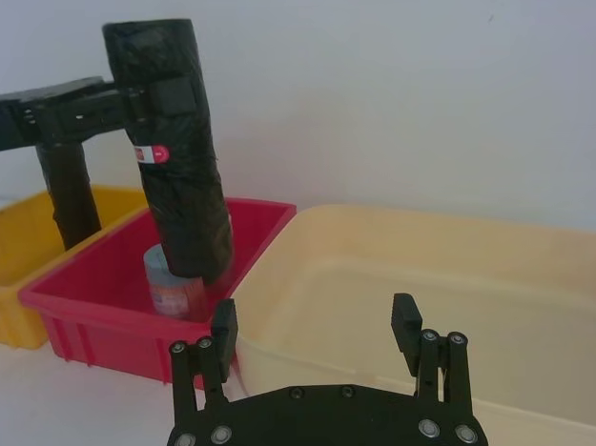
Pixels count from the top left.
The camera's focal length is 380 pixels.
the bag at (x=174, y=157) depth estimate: 23 cm.
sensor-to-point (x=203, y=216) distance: 26 cm.
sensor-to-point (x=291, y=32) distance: 43 cm.
